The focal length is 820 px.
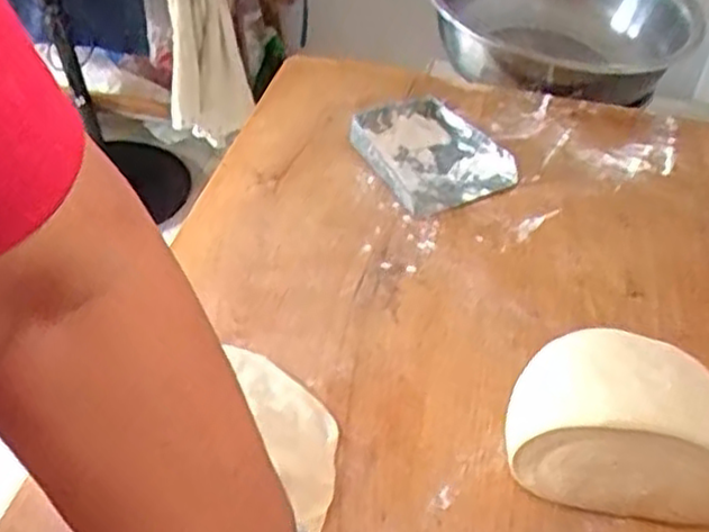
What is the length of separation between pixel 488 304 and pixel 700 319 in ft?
0.625

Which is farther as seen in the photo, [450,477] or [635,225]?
[635,225]

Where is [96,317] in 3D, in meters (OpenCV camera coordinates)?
(-0.096, 0.019, 0.309)

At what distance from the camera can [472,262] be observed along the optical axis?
2.539ft

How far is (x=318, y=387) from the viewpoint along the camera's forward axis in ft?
2.139

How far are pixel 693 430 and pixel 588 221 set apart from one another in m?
0.360

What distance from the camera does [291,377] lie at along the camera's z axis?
663 mm

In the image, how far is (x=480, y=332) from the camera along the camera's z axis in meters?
0.704

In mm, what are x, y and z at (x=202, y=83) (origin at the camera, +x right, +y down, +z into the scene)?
(-347, -418, 1896)

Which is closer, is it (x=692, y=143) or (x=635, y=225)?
(x=635, y=225)

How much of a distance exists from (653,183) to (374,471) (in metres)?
0.503

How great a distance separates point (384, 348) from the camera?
683 millimetres

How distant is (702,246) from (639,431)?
32.4cm

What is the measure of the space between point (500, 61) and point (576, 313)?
0.496 m

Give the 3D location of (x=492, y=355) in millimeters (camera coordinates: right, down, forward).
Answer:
(116, 75, 677)

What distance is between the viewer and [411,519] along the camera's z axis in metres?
0.559

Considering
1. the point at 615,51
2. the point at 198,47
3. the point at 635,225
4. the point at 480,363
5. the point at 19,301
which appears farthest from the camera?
the point at 198,47

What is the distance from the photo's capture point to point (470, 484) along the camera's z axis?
23.08 inches

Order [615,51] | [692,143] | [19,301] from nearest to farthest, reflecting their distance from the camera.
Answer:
[19,301]
[692,143]
[615,51]

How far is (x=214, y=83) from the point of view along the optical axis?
73.81 inches

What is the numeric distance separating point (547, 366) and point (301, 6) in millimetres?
1568

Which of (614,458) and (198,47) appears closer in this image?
(614,458)

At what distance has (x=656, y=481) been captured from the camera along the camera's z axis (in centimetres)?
53.9
